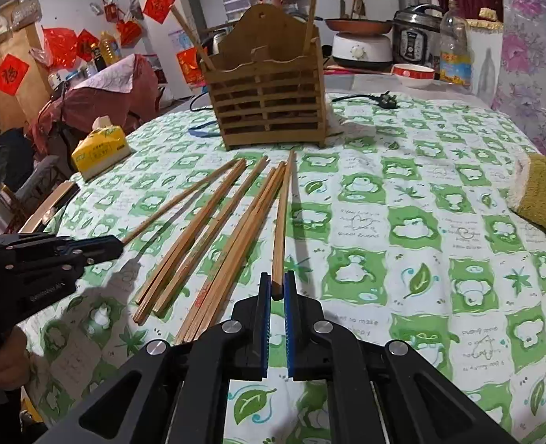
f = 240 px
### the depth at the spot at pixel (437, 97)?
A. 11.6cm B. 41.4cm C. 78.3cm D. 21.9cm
B

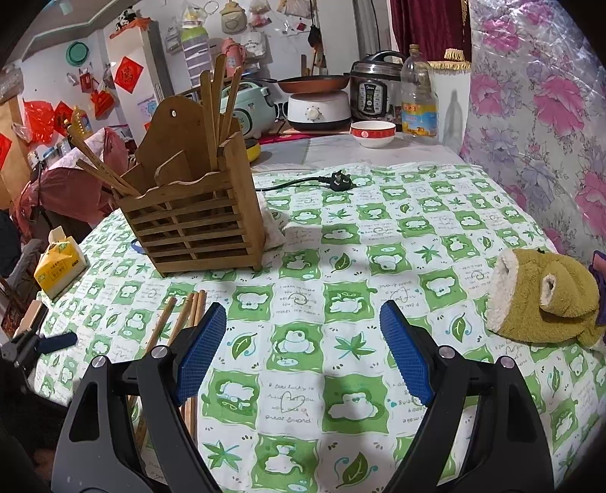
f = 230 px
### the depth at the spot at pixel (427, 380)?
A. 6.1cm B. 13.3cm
A

